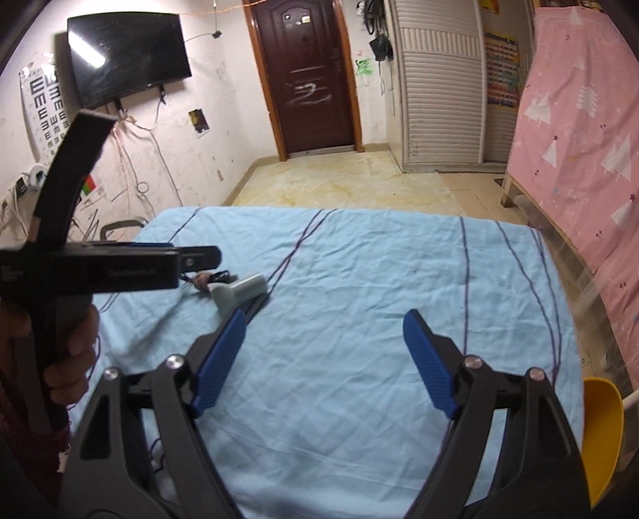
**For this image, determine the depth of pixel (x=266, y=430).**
It's 0.12 metres away.

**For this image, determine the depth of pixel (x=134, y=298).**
It's 0.22 metres away.

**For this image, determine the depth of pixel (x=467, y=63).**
It's 1.19 metres away.

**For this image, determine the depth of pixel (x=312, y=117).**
It's 2.23 metres away.

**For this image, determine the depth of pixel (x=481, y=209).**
It's 1.41 metres away.

